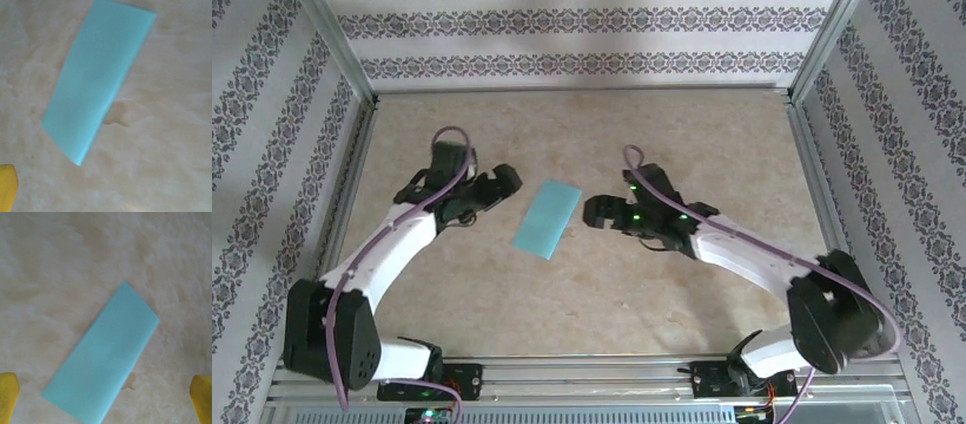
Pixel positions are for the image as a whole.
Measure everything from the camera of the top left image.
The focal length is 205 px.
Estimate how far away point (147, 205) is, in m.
0.201
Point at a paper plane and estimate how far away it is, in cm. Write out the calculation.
Pixel: (97, 77)
Endpoints: (57, 144), (127, 4)
Apparent size = sqrt((127 - 57)**2 + (144 - 4)**2) = 157 px
Real size ~ 20.0 cm
Depth = focal length * real size / apparent size = 205 * 20.0 / 157 = 26.1 cm
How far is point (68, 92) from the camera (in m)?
0.276
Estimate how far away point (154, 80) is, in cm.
21.1
